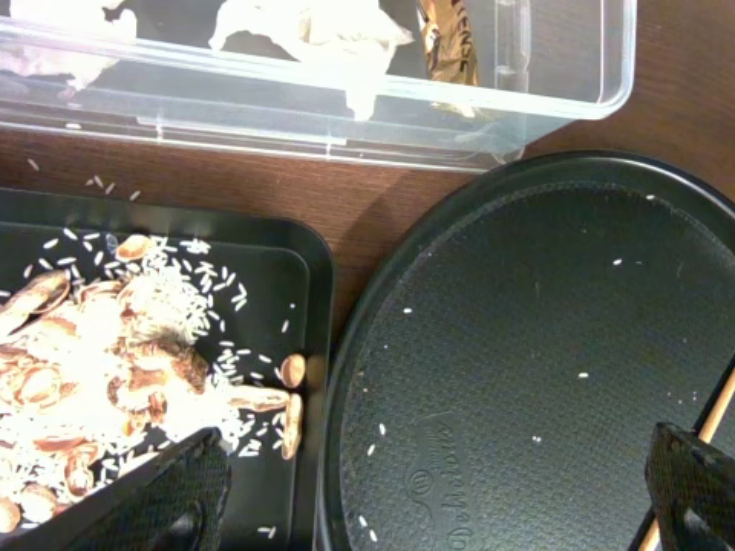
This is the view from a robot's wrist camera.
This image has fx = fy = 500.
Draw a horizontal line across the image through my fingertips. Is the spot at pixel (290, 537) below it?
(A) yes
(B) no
A

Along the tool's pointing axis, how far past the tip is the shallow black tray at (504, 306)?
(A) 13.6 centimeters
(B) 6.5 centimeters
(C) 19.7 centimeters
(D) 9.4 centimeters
C

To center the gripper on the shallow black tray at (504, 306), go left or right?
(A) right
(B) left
A

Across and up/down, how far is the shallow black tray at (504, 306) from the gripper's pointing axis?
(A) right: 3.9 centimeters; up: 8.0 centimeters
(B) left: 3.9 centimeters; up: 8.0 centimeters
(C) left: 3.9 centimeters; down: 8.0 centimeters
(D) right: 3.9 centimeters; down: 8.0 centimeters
D

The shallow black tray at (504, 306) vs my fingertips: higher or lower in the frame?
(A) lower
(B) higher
B

